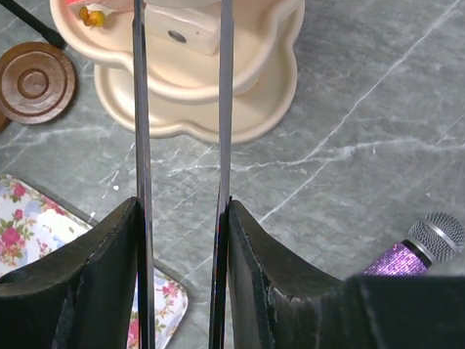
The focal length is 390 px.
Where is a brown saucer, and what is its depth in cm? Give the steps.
Position in the image: (34, 76)
Opposite edges: (33, 42), (33, 123)
Span in pixels = 123 - 42 = 81 px
Actual span ≈ 10.6 cm
Depth = focal length × actual span / span in pixels = 390 × 10.6 / 81 = 51.0 cm
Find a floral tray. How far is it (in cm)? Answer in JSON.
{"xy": [15, 226], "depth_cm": 49.5}
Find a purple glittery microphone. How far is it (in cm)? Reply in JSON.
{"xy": [436, 239], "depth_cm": 38.8}
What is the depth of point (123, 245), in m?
0.111
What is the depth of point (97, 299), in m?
0.084
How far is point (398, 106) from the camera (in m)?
0.448
